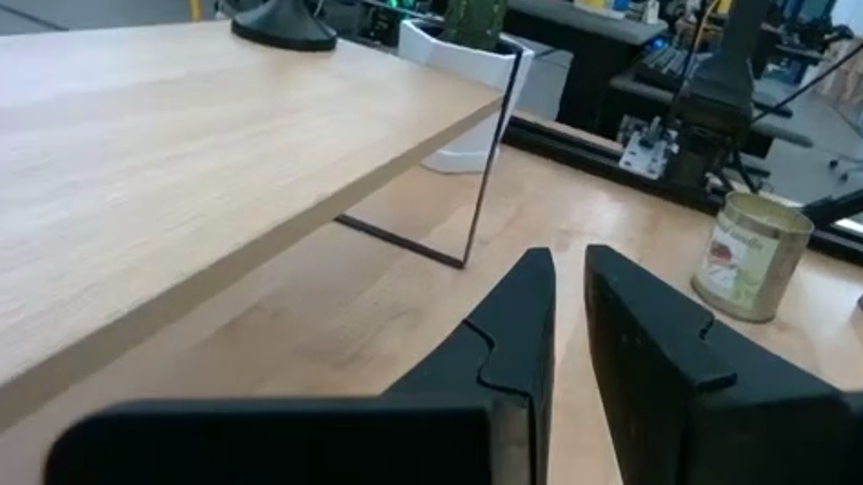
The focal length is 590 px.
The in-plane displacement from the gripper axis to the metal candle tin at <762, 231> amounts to 19.4 cm to the right and 15.8 cm down.
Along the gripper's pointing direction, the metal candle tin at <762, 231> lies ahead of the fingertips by 33.3 cm.
